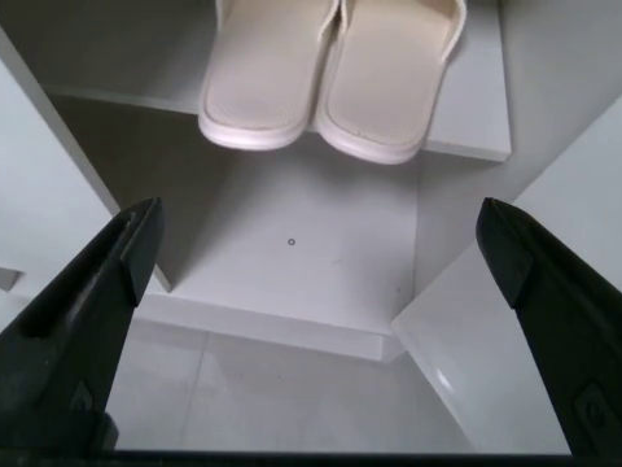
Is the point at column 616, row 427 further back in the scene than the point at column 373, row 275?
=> no
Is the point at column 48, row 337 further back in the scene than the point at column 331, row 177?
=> no
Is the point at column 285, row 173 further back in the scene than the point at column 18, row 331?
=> yes
